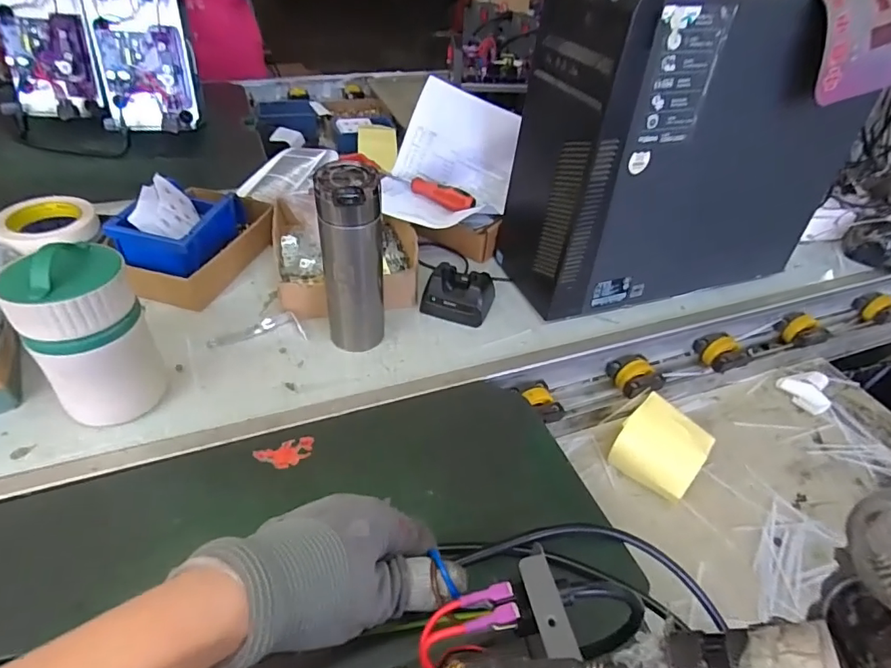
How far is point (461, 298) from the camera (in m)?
0.646
